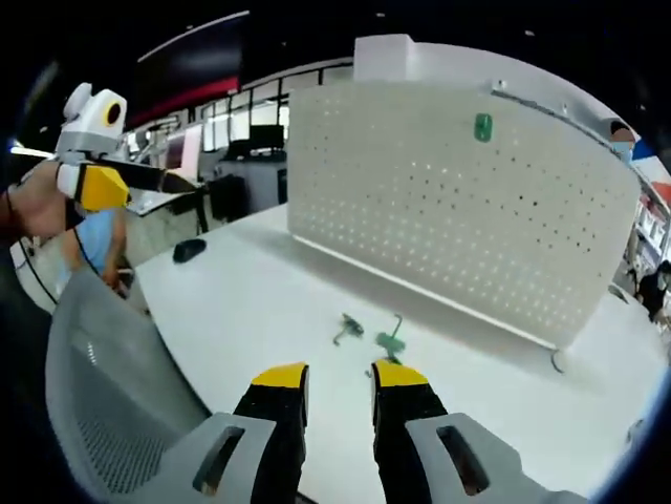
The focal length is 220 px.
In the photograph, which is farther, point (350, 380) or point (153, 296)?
point (153, 296)

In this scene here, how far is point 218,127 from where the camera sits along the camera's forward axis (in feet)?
14.229

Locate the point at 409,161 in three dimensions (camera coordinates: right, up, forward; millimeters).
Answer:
(113, 160, 322)

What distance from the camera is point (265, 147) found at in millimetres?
2660

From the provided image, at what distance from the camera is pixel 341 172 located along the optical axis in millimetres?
408

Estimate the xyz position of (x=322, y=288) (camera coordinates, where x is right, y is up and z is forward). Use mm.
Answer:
(-31, -52, 407)

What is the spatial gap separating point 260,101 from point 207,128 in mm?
1715

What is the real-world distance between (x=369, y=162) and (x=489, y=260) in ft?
0.871

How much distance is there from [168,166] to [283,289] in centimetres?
86.2

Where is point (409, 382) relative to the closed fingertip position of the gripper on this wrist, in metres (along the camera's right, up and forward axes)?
(0.018, 0.004, -0.048)

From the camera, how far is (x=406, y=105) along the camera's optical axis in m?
0.280

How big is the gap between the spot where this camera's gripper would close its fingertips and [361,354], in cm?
17.6

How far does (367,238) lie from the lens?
0.437 metres

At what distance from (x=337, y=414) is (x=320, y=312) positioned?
0.564 ft

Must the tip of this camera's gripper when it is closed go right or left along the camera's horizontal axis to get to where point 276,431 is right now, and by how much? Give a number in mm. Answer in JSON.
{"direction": "left", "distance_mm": 31}

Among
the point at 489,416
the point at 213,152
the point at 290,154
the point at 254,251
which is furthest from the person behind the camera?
the point at 213,152

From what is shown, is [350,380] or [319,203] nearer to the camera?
[350,380]

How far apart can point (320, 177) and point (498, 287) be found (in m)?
0.403

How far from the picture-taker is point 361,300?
383 millimetres

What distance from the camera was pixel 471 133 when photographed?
0.245m

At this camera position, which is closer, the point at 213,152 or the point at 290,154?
the point at 290,154

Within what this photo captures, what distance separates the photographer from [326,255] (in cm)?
50.4

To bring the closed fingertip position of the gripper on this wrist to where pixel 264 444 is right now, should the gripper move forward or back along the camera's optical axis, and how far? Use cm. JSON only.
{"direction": "back", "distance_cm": 8.4}

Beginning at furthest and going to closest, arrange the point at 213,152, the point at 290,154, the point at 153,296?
the point at 213,152
the point at 290,154
the point at 153,296

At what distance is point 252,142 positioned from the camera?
2515 millimetres

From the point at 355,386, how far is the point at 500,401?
0.699 feet

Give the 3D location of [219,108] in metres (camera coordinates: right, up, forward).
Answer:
(-3.288, 4.154, 4.393)
